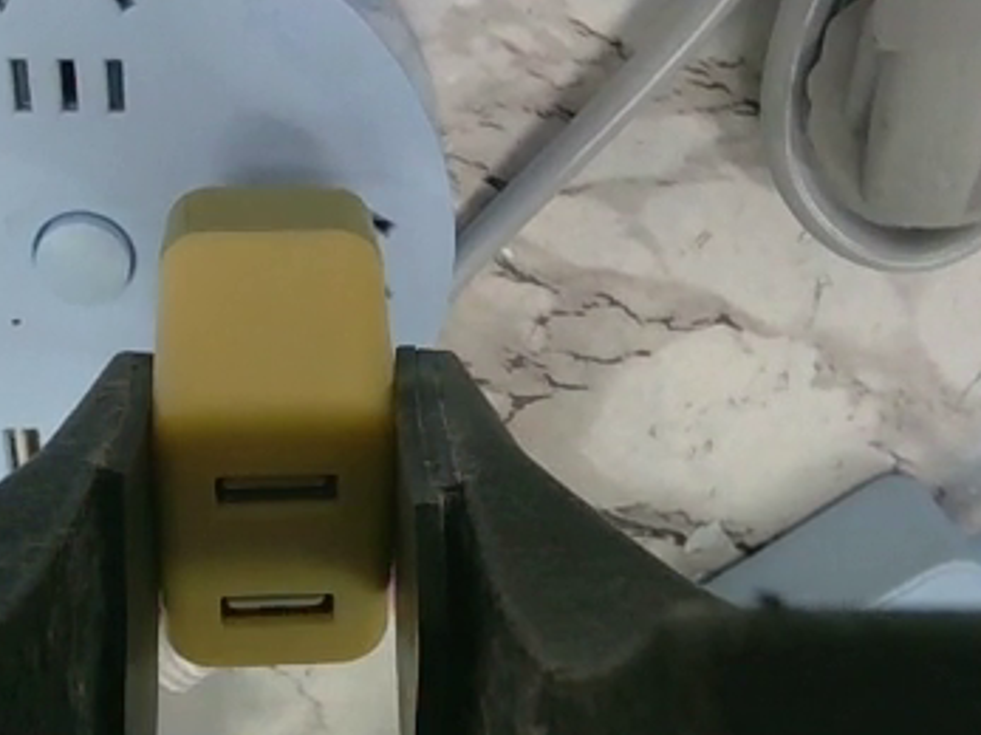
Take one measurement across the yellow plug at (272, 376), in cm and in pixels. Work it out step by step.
True size: about 5.7 cm
Edges: (272, 187), (272, 665)
Apparent size = 665 - 187 = 478 px
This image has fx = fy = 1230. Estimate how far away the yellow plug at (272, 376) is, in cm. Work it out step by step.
Depth = focal length * true size / apparent size = 1230 * 5.7 / 478 = 14.7 cm
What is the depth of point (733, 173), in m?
0.208
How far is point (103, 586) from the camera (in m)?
0.083
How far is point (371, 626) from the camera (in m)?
0.136
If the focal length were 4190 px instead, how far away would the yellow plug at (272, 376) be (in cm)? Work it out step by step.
Depth = focal length * true size / apparent size = 4190 * 5.7 / 478 = 50.0 cm
